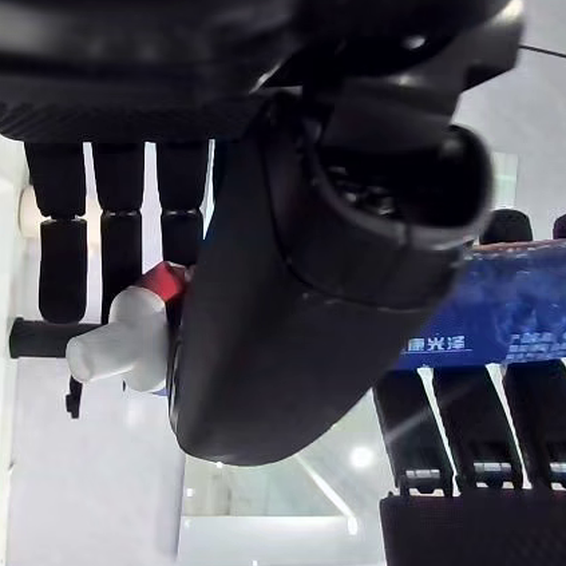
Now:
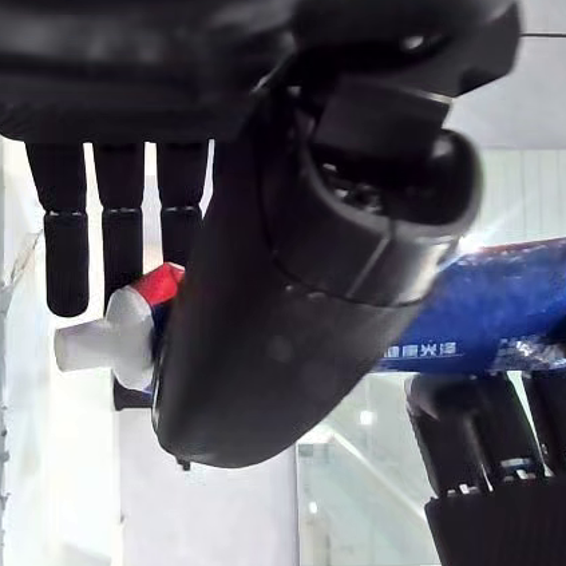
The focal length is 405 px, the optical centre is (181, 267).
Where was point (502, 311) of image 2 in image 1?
moved
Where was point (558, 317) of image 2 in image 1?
moved
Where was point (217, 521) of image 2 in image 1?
[108, 468]
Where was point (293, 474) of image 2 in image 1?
hidden
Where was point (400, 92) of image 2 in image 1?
on the gripper
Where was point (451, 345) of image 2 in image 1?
moved
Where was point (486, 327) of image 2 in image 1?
moved
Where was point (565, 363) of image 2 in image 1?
on the gripper
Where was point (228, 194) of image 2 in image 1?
on the gripper
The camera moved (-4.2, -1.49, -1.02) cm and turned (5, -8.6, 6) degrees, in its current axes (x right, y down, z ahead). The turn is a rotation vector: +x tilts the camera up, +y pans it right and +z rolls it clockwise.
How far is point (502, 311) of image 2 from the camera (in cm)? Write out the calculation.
Match in image 1: it moved, so can't triangulate
Depth: about 9.5 cm
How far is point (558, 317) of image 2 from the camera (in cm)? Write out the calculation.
Match in image 1: it moved, so can't triangulate
Depth: about 9.4 cm
